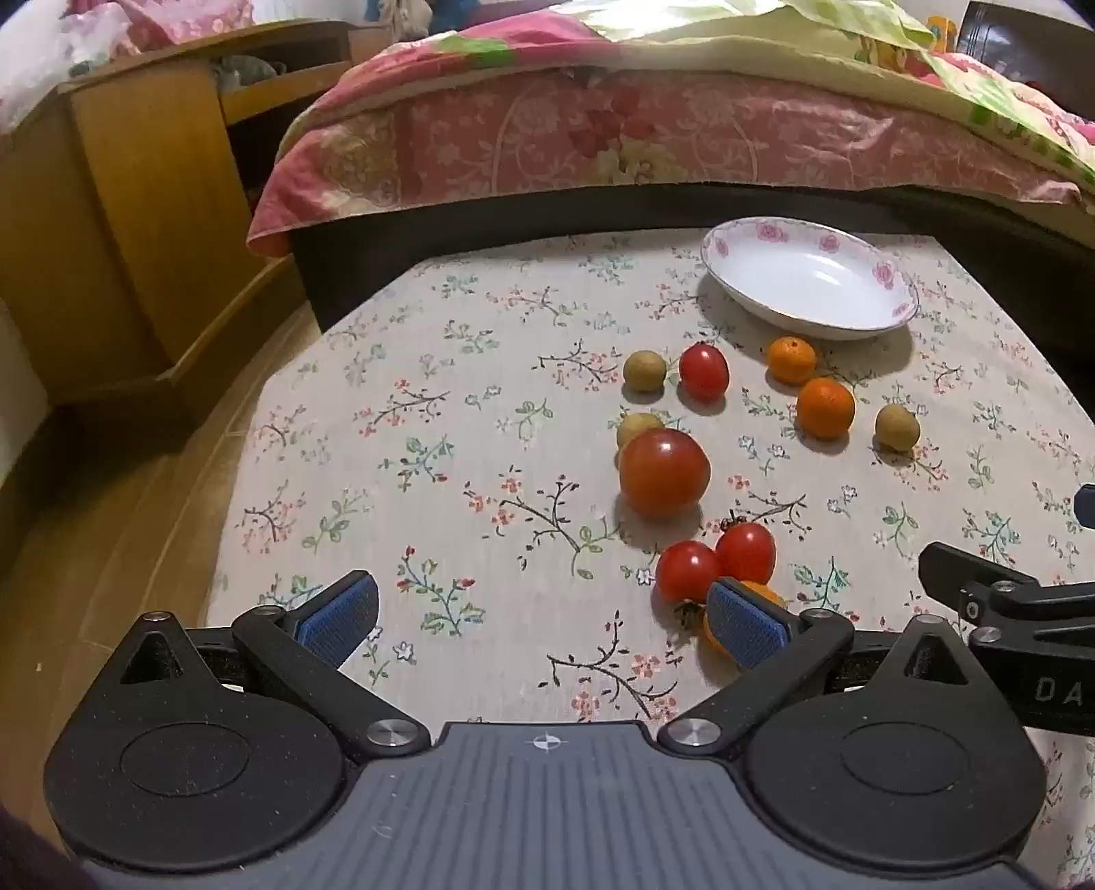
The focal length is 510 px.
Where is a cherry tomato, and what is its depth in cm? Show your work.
Pixel: (705, 372)
Opposite edges: (686, 350), (722, 395)
Apparent size = sqrt((722 - 686)**2 + (395 - 350)**2) = 58 px
Actual size ~ 3.5 cm
Depth = focal length * actual size / apparent size = 510 * 3.5 / 58 = 30.8 cm
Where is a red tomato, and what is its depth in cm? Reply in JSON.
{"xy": [746, 545], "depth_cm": 20.5}
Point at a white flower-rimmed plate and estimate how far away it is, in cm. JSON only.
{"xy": [812, 279], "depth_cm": 37.8}
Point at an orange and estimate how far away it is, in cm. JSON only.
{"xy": [827, 406], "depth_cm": 25.7}
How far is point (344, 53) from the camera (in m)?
1.023
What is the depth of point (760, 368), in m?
0.317
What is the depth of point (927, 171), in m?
0.372
